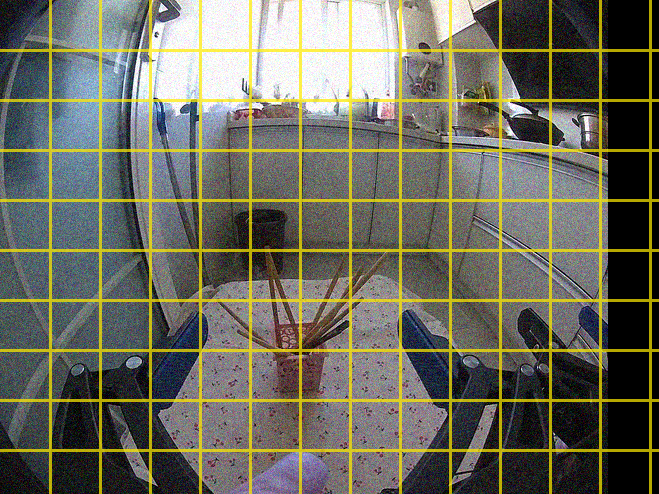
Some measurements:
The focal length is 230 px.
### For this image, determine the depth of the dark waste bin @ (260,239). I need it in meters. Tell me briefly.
Roughly 1.053 meters.

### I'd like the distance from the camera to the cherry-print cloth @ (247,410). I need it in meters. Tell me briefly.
The camera is 0.297 meters from the cherry-print cloth @ (247,410).

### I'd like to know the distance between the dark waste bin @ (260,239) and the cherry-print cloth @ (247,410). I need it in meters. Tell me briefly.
It's about 0.818 meters.

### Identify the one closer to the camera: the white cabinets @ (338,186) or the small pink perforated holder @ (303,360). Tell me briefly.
The closer one is the small pink perforated holder.

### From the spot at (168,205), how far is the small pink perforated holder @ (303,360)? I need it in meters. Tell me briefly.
They're about 0.602 meters apart.

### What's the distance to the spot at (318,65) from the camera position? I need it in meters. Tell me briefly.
It's about 1.468 meters away.

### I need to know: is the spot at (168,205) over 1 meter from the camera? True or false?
False

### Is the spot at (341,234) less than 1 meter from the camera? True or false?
False

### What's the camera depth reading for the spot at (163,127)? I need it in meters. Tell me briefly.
About 0.488 meters.

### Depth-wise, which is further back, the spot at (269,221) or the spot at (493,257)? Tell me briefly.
The spot at (269,221) is more distant.

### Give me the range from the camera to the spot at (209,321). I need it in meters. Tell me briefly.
That's 0.492 meters.

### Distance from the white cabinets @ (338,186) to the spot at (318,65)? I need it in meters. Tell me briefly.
It's about 1.171 meters.

